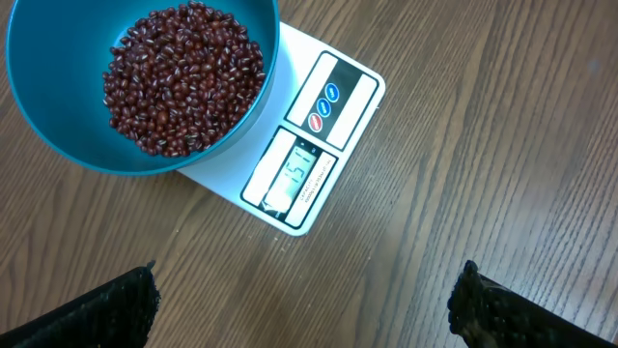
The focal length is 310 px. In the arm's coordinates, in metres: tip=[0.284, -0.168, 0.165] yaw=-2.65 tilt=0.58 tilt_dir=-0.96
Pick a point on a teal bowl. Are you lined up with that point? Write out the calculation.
Teal bowl: at (58, 145)
Going straight down, the gripper lands at: (324, 239)
Gap right in the picture ≈ -0.150 m
Gap up in the picture ≈ 0.059 m
Picture right, in the arm's axes = (cos(yaw), sin(yaw)) = (cos(-2.65), sin(-2.65)) = (-0.882, -0.472)
Picture up, in the arm's axes = (-sin(yaw), cos(yaw)) = (0.472, -0.882)
Move = gap right × picture right + gap up × picture up = -0.150 × (-0.882, -0.472) + 0.059 × (0.472, -0.882) = (0.160, 0.019) m
Goal = tip + move = (0.284, -0.168) + (0.160, 0.019) = (0.444, -0.149) m
Distance to move = √(0.160² + 0.019²) = 0.161 m
Lined up (within 0.02 m)? 0.161 ≥ 0.02, so no
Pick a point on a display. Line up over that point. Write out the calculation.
Display: at (294, 174)
Going straight down, the gripper lands at: (324, 239)
Gap right in the picture ≈ -0.024 m
Gap up in the picture ≈ 0.053 m
Picture right, in the arm's axes = (cos(yaw), sin(yaw)) = (cos(-2.65), sin(-2.65)) = (-0.882, -0.472)
Picture up, in the arm's axes = (-sin(yaw), cos(yaw)) = (0.472, -0.882)
Move = gap right × picture right + gap up × picture up = -0.024 × (-0.882, -0.472) + 0.053 × (0.472, -0.882) = (0.046, -0.035) m
Goal = tip + move = (0.284, -0.168) + (0.046, -0.035) = (0.330, -0.203) m
Distance to move = √(0.046² + (-0.035)²) = 0.058 m
Lined up to begin with (within 0.02 m)? 0.058 ≥ 0.02, so no
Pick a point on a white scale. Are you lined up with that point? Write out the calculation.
White scale: at (362, 97)
Going straight down, the gripper lands at: (324, 239)
Gap right in the picture ≈ 0.031 m
Gap up in the picture ≈ 0.117 m
Picture right, in the arm's axes = (cos(yaw), sin(yaw)) = (cos(-2.65), sin(-2.65)) = (-0.882, -0.472)
Picture up, in the arm's axes = (-sin(yaw), cos(yaw)) = (0.472, -0.882)
Move = gap right × picture right + gap up × picture up = 0.031 × (-0.882, -0.472) + 0.117 × (0.472, -0.882) = (0.028, -0.118) m
Goal = tip + move = (0.284, -0.168) + (0.028, -0.118) = (0.312, -0.286) m
Distance to move = √(0.028² + (-0.118)²) = 0.121 m
Lined up (within 0.02 m)? 0.121 ≥ 0.02, so no
